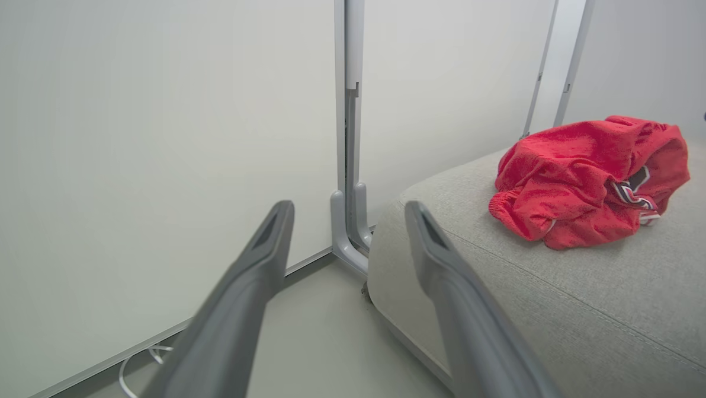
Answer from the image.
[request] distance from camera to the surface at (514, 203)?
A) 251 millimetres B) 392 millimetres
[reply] B
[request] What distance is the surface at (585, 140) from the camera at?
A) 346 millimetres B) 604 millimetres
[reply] A
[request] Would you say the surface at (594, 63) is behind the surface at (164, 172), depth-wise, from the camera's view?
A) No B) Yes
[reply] B
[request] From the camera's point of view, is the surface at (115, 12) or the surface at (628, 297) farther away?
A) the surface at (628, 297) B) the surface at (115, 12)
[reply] B
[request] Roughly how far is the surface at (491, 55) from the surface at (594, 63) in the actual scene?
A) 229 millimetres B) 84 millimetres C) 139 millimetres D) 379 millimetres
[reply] D
